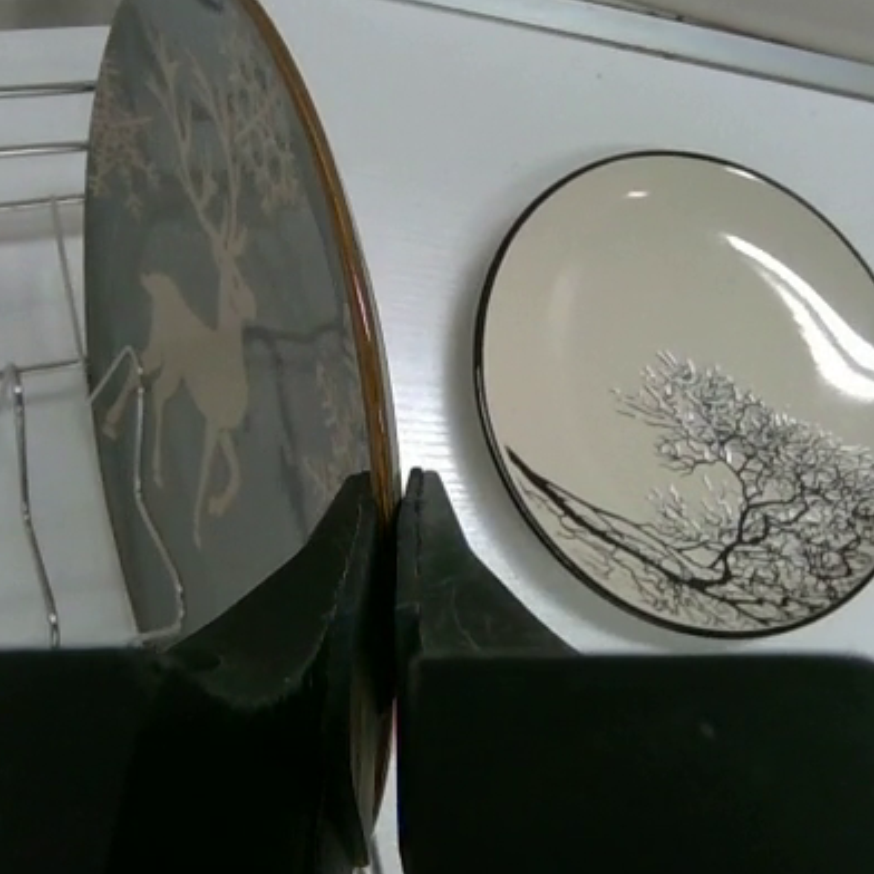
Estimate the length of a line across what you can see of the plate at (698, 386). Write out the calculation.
Actual size ≈ 21.3 cm
Edges: (698, 157), (698, 634)
Apparent size = 634 - 157 = 477 px
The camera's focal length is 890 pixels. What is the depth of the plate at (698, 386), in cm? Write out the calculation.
Depth = focal length * actual size / apparent size = 890 * 21.3 / 477 = 39.7 cm
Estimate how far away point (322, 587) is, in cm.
9.5
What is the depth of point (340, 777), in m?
0.06
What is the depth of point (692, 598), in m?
0.35
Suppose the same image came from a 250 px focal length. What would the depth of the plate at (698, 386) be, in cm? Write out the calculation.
Depth = focal length * actual size / apparent size = 250 * 21.3 / 477 = 11.2 cm
